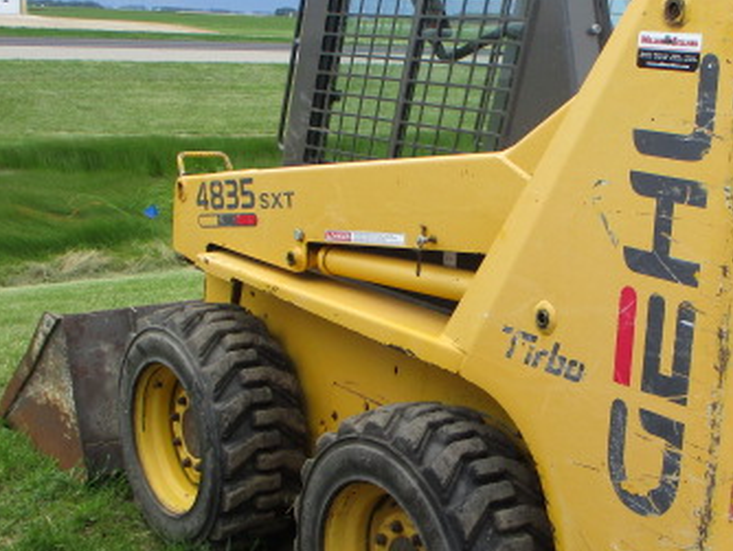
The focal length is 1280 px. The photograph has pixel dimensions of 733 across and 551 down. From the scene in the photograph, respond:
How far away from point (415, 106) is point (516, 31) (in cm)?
50

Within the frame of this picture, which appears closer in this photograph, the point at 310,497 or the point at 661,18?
the point at 661,18

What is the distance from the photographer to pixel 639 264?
275 centimetres

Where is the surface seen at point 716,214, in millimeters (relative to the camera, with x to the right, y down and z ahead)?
(717, -128, 2571)

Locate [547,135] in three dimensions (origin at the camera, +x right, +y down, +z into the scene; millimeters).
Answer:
(448, -348, 3149)

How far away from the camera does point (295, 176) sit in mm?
4176

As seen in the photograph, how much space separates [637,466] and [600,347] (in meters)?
0.28

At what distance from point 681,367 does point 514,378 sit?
1.74 ft

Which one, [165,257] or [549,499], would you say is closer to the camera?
[549,499]

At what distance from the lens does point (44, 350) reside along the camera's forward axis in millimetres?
5361

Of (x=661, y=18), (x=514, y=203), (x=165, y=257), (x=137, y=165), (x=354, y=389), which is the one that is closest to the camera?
(x=661, y=18)

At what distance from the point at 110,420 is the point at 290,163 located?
4.60 feet

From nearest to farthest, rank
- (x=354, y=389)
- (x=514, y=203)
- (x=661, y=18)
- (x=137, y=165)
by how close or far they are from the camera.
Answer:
(x=661, y=18), (x=514, y=203), (x=354, y=389), (x=137, y=165)

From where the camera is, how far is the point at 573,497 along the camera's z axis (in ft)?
9.69

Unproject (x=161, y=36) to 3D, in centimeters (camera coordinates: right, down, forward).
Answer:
(-842, -989, 5456)

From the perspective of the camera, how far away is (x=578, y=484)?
2.94 m

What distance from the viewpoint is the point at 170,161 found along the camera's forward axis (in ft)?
65.0

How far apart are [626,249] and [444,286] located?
2.74 ft

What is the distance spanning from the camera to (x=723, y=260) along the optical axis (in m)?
2.56

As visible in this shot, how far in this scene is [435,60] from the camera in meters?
3.82

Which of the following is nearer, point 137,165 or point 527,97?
point 527,97

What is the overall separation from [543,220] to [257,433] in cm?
157

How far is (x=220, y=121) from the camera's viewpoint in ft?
79.5
